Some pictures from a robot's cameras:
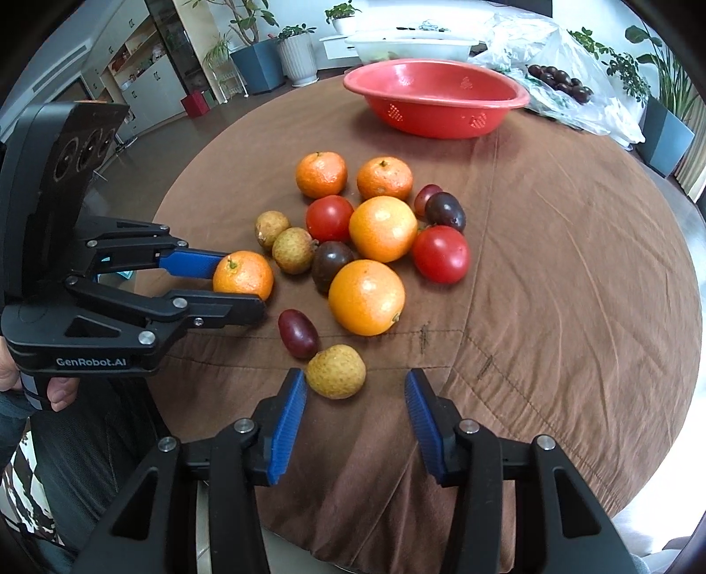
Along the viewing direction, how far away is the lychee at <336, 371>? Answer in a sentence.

In camera coordinates, the lychee at <336, 371> has a depth of 11.3 centimeters.

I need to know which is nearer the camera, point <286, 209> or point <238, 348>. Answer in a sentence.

Between point <286, 209> and point <238, 348>, the one that comes first in depth is point <238, 348>.

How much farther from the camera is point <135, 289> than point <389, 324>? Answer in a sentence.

The extra depth of point <135, 289> over point <389, 324> is 7.9 centimeters.

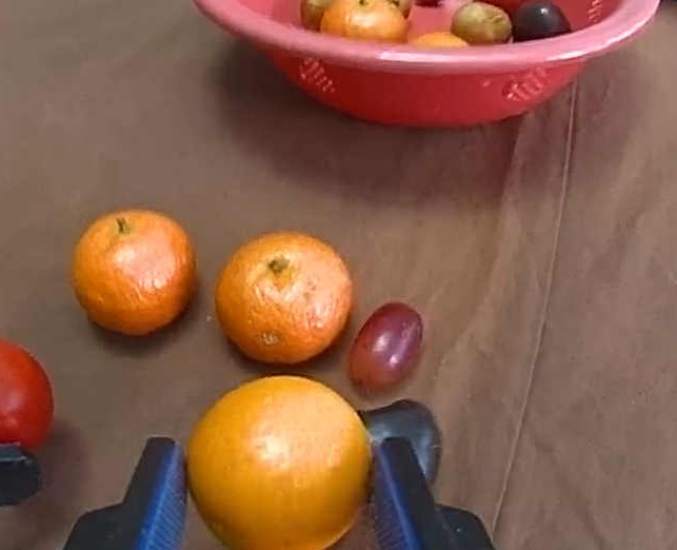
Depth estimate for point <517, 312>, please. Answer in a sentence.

Looking through the camera, point <517, 312> is about 19.5 centimeters away.

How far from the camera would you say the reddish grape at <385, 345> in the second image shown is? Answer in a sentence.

Seen from the camera, the reddish grape at <385, 345> in the second image shown lies at a depth of 17.6 centimeters.

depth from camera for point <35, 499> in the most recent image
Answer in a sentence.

The distance between the lens and point <35, 499> in the most recent image is 16.4 centimeters.

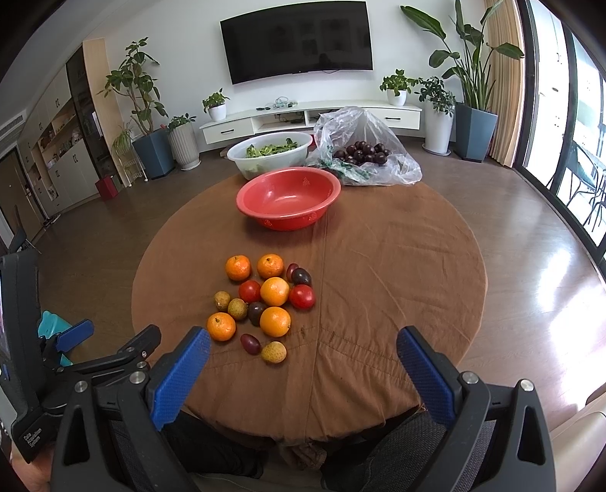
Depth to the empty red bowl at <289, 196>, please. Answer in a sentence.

From the viewpoint of this photo, the empty red bowl at <289, 196> is 50.9 centimeters away.

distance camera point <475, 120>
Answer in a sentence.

The camera sees point <475, 120> at a depth of 142.9 centimeters.

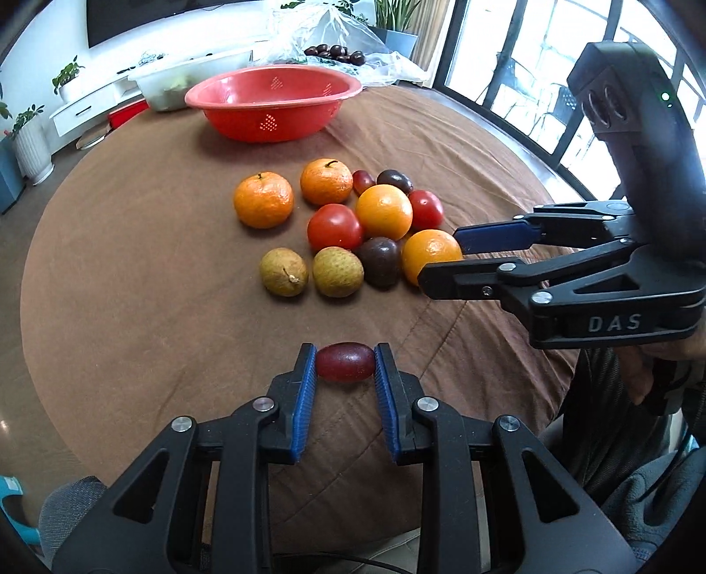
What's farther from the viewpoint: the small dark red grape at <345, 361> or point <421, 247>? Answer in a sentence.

From the camera's viewpoint, the farther of the small dark red grape at <345, 361> and point <421, 247> is point <421, 247>.

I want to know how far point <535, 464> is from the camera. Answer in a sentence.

Point <535, 464> sits 4.8 centimeters from the camera.

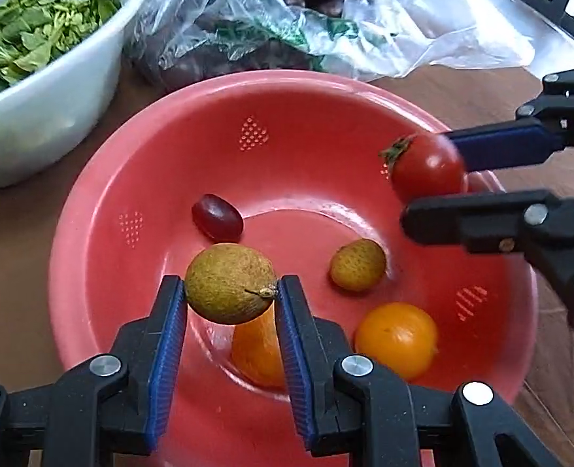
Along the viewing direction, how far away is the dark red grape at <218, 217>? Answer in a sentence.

The z-distance from the camera to the dark red grape at <218, 217> is 19.5 centimeters.

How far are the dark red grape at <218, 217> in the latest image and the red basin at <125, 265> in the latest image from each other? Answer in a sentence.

The red basin at <125, 265> in the latest image lies at a distance from the dark red grape at <218, 217> in the latest image of about 5.4 centimeters.

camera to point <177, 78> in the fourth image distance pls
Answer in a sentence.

Measured from the camera, point <177, 78> in the fourth image is 24.7 centimeters away.

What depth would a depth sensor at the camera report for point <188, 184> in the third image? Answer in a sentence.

In camera coordinates, point <188, 184> in the third image has a depth of 192.4 centimeters.

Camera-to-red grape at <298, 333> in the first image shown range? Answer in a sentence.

From where the picture was taken, the red grape at <298, 333> in the first image shown is about 13.3 centimeters away.

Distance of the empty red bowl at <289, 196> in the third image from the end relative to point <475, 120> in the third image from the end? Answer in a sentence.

The straight-line distance between point <475, 120> in the third image from the end and the empty red bowl at <289, 196> in the third image from the end is 207.7 centimeters.

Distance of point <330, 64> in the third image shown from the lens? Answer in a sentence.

Point <330, 64> in the third image shown appears at a camera distance of 170.2 centimeters.

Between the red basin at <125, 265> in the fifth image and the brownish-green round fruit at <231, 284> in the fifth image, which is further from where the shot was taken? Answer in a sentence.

Between the brownish-green round fruit at <231, 284> in the fifth image and the red basin at <125, 265> in the fifth image, the one lying at greater depth is the red basin.

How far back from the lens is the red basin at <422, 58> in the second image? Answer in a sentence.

The image puts the red basin at <422, 58> in the second image at a depth of 18.3 centimeters.

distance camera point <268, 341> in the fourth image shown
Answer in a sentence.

Measured from the camera, point <268, 341> in the fourth image shown is 13.8 centimeters away.

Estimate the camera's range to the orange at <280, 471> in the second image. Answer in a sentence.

The depth of the orange at <280, 471> in the second image is 11.0 centimeters.

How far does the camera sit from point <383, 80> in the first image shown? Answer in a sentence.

From the lens, point <383, 80> in the first image shown is about 24.6 centimeters away.

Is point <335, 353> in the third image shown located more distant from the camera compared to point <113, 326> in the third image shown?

nope

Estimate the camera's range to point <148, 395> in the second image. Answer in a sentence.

The camera sees point <148, 395> in the second image at a depth of 18.5 centimeters.

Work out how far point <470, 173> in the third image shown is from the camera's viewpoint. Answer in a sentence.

The image puts point <470, 173> in the third image shown at a depth of 158.3 centimeters.

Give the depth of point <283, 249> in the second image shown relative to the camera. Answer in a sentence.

The range from the camera to point <283, 249> in the second image shown is 17.9 centimeters.

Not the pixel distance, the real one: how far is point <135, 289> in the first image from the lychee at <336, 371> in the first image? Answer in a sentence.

The lychee at <336, 371> in the first image lies at a distance from point <135, 289> in the first image of about 23.2 centimeters.

